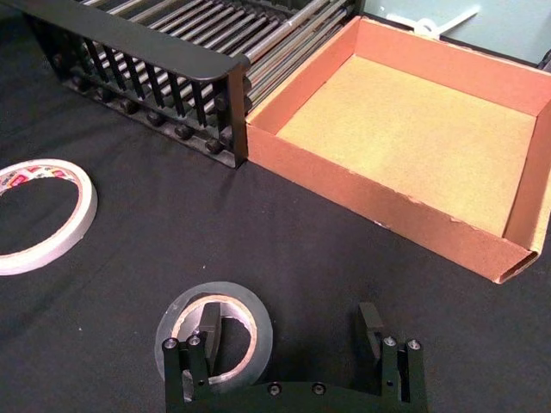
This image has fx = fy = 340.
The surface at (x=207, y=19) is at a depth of 395 millimeters.
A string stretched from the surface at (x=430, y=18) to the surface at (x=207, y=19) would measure 264 millimeters.
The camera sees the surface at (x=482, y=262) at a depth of 208 millimeters.
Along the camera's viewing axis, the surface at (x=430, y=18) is 400 millimeters out.
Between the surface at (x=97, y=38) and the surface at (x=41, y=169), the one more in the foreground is the surface at (x=97, y=38).
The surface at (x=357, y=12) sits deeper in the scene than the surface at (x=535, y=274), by 129 millimeters.
